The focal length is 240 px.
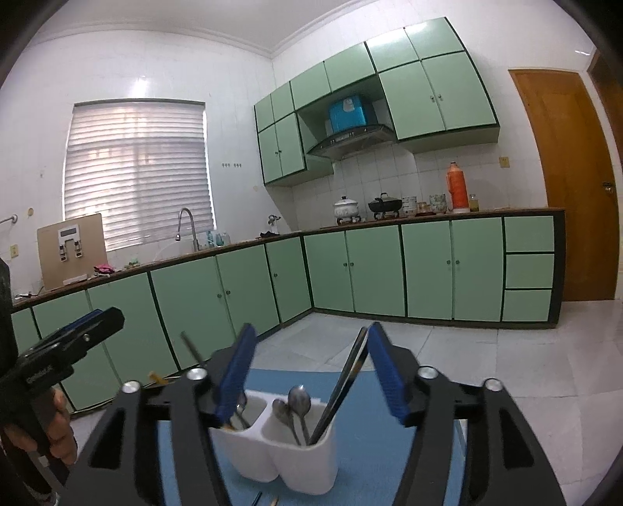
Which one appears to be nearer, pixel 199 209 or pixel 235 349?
pixel 235 349

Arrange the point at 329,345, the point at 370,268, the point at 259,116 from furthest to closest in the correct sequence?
1. the point at 259,116
2. the point at 370,268
3. the point at 329,345

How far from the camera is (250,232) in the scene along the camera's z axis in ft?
7.882

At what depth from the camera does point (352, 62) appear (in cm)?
147.7

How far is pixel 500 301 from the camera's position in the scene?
117.9 cm

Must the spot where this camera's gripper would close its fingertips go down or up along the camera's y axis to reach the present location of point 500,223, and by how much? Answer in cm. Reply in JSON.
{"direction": "up", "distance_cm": 28.9}

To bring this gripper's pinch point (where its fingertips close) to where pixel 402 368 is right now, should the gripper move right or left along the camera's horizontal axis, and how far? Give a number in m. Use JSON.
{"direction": "right", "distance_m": 0.035}

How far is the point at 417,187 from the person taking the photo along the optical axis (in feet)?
6.231

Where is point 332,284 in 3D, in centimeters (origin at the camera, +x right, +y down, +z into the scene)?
(18.6, 17.5, 210.1)

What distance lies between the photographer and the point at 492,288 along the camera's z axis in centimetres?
120.7

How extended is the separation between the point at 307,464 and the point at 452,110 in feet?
6.083

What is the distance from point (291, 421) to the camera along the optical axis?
231 mm

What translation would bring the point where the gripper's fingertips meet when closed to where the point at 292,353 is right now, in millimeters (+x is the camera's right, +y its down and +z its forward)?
(-130, 579, 1448)

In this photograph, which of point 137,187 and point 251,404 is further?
point 137,187

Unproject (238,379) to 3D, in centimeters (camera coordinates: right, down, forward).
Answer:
(-3.0, 4.7, 8.7)

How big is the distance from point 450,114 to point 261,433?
1.837 meters

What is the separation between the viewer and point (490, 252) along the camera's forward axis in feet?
3.872

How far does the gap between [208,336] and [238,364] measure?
160.4 centimetres

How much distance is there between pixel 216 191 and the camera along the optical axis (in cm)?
210.0

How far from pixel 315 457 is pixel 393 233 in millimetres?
1599

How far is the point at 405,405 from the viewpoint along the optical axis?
0.068 metres

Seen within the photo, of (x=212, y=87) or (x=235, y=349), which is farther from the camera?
(x=212, y=87)

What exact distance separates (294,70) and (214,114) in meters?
1.309

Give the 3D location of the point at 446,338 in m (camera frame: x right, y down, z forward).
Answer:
(0.882, 0.484, 1.332)

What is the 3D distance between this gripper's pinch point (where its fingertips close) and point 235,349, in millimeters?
48

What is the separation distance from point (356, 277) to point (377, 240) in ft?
1.181

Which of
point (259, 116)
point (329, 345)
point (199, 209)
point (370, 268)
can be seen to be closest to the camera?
point (329, 345)
